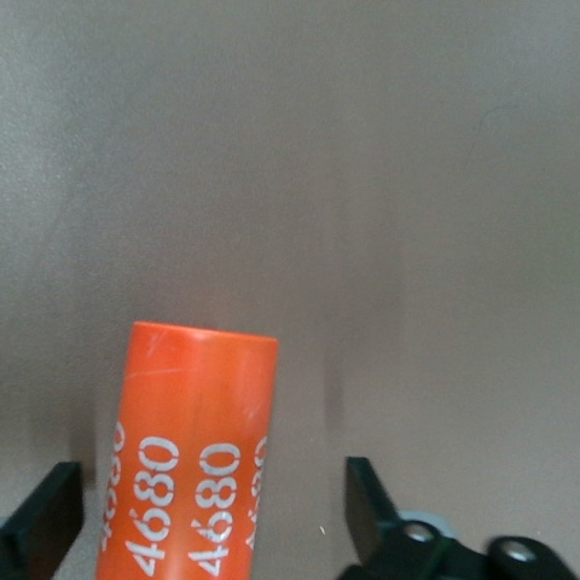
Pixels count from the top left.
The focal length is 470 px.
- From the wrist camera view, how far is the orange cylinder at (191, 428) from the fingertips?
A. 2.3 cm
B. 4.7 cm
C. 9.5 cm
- B. 4.7 cm
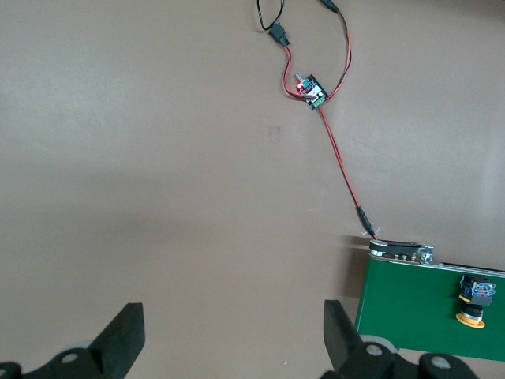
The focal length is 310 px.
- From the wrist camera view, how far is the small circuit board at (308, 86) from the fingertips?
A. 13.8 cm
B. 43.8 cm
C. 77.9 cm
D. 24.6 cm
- B. 43.8 cm
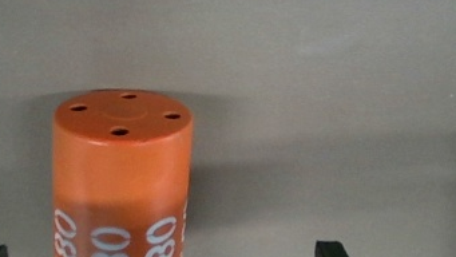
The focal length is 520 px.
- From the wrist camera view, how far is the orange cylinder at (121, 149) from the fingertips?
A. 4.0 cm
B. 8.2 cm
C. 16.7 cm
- A. 4.0 cm
